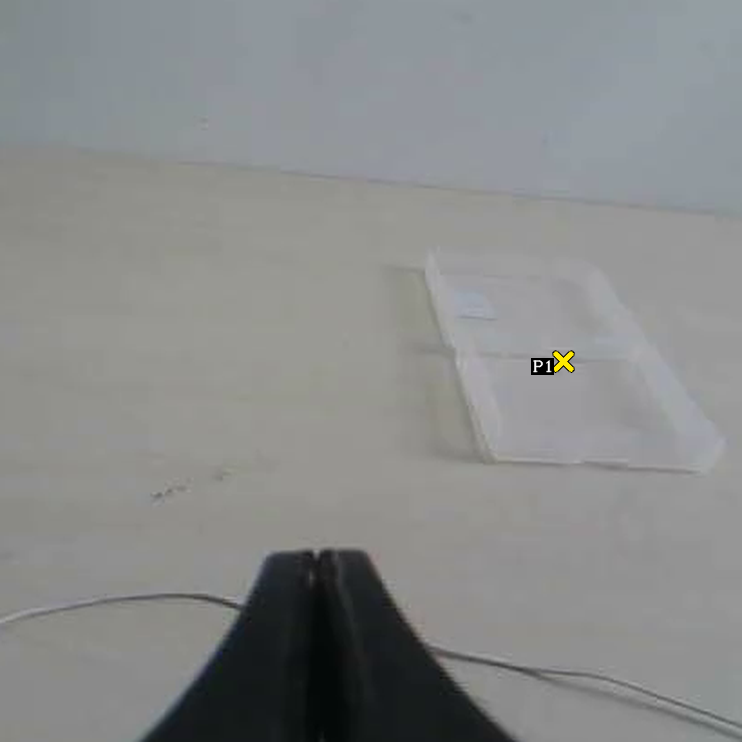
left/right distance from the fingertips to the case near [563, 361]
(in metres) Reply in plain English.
0.142 metres right or so.
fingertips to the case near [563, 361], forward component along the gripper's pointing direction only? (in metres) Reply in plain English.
Roughly 0.369 metres ahead of the tips.
